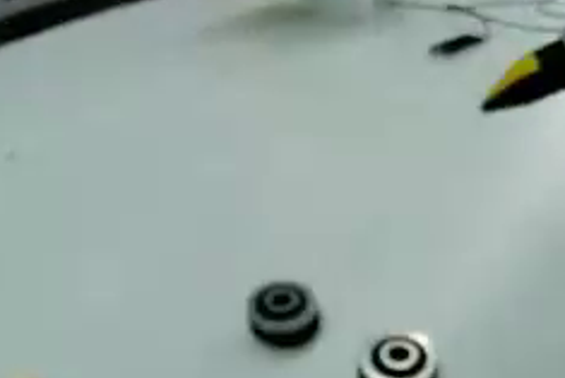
Question: Would you mind estimating how wide one of the wheels is? Reply in plain English.
Answer: I'd put it at 4.3 centimetres.

Question: Looking at this photo, what's the depth of the wheels? Reply in plain English.
Answer: I'd say 28.9 centimetres.

